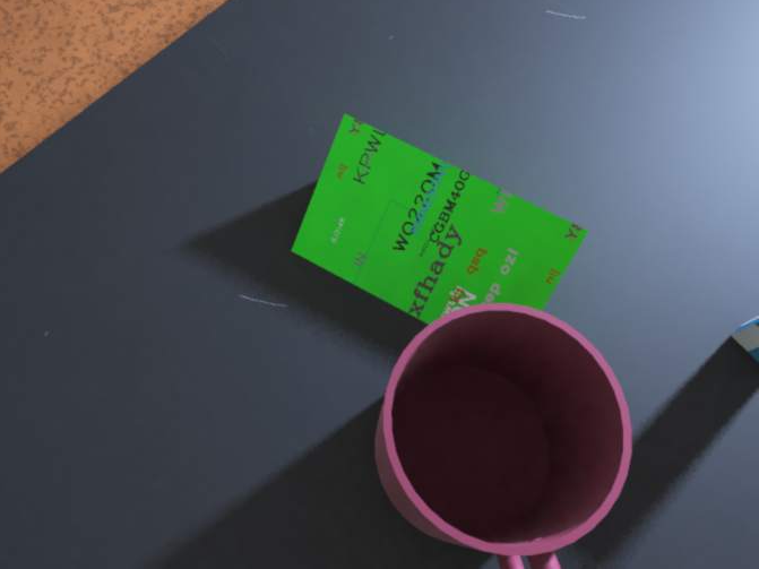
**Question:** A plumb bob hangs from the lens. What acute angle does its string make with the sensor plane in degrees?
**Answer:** 70 degrees

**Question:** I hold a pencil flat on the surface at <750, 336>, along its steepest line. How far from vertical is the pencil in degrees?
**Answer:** 0 degrees

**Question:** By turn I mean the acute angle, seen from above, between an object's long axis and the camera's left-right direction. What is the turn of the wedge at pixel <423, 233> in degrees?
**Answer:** 29 degrees

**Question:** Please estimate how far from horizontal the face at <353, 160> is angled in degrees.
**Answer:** 42 degrees

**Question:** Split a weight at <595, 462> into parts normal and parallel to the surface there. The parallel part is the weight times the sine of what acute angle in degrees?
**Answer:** 90 degrees

